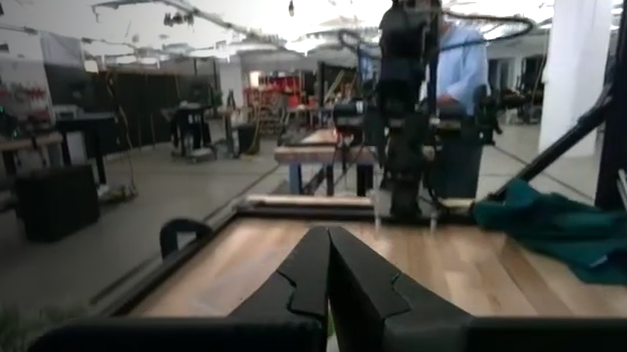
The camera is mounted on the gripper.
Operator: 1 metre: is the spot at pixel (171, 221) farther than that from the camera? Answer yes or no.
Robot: no
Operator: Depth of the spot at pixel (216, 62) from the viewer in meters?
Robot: The spot at pixel (216, 62) has a depth from the camera of 5.28 metres.
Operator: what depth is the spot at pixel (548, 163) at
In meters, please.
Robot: The photo places the spot at pixel (548, 163) at a depth of 0.69 metres.
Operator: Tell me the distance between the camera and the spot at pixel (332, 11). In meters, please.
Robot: The spot at pixel (332, 11) lies at roughly 5.01 metres from the camera.
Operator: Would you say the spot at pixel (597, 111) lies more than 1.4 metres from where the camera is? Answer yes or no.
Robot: no
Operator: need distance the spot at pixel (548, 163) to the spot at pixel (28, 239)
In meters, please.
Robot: The actual distance between the spot at pixel (548, 163) and the spot at pixel (28, 239) is close to 3.71 metres.
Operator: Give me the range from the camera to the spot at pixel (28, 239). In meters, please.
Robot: Measured from the camera, the spot at pixel (28, 239) is 2.99 metres away.
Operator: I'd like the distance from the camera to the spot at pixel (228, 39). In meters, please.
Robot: In camera coordinates, the spot at pixel (228, 39) has a depth of 5.20 metres.
